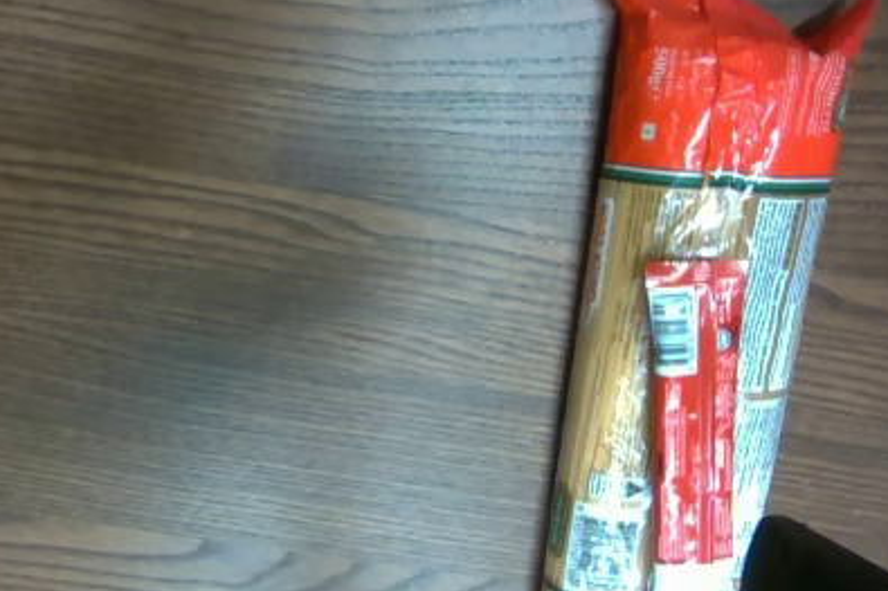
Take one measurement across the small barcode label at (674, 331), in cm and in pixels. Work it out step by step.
Real size: about 3.2 cm
Opposite edges: (672, 289), (677, 376)
Apparent size = sqrt((677 - 672)^2 + (376 - 289)^2) = 87 px
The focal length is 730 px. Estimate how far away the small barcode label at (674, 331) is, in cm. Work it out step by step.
Depth = focal length * real size / apparent size = 730 * 3.2 / 87 = 26.9 cm
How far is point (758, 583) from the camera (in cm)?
8.5
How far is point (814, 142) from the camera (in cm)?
25.0
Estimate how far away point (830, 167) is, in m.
0.258
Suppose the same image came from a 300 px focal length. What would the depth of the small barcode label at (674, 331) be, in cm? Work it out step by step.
Depth = focal length * real size / apparent size = 300 * 3.2 / 87 = 11.0 cm
